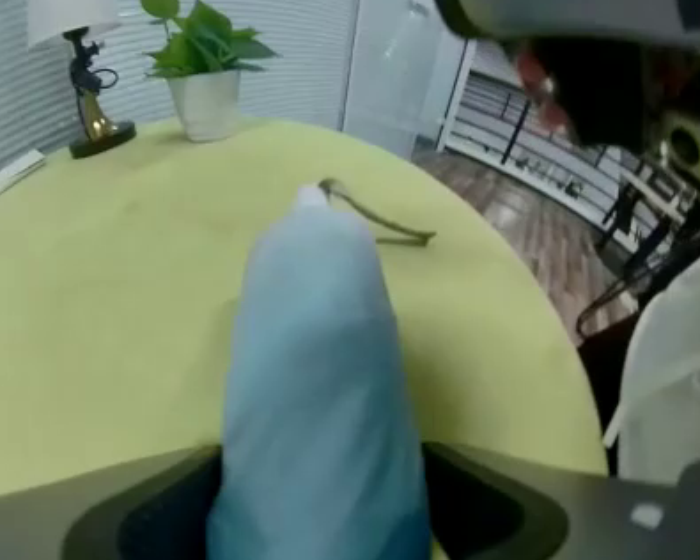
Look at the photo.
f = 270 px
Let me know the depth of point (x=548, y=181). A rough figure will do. about 293 cm
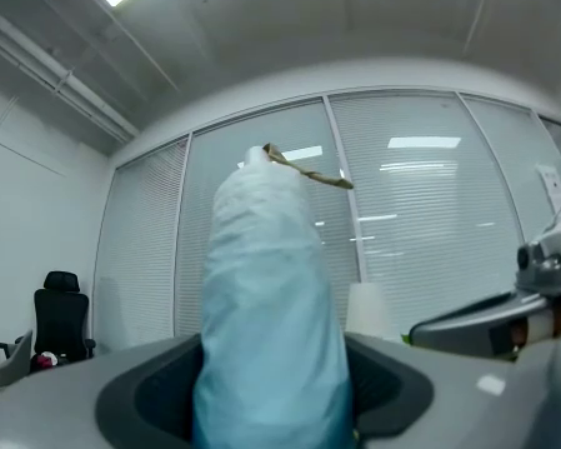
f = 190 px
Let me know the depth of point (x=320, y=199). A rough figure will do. about 102 cm
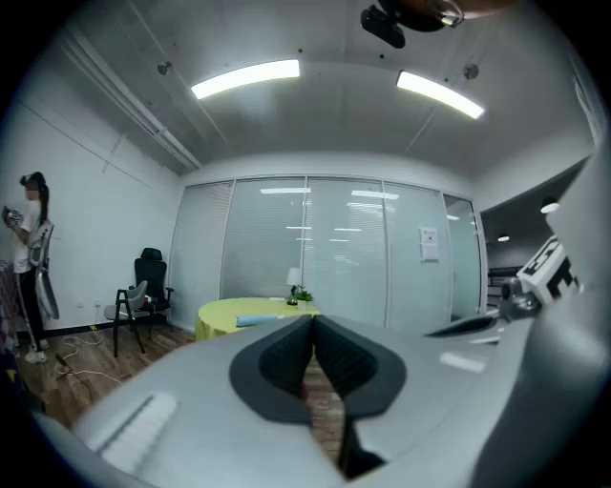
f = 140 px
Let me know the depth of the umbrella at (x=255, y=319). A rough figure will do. about 80 cm
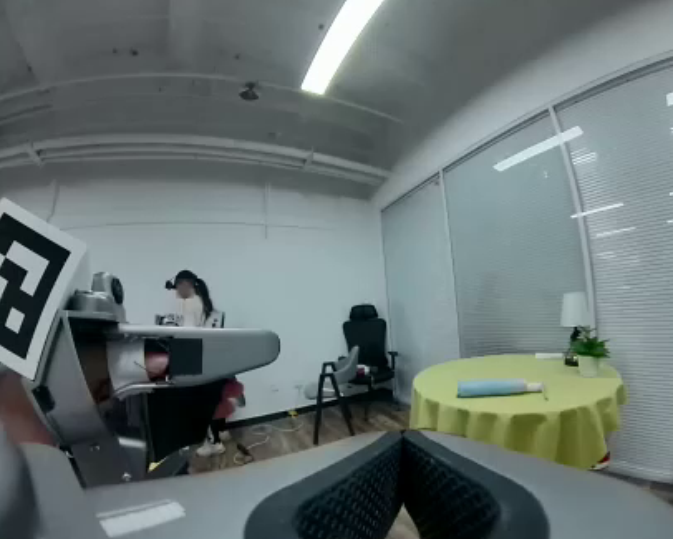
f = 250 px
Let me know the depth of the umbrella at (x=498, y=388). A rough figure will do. about 71 cm
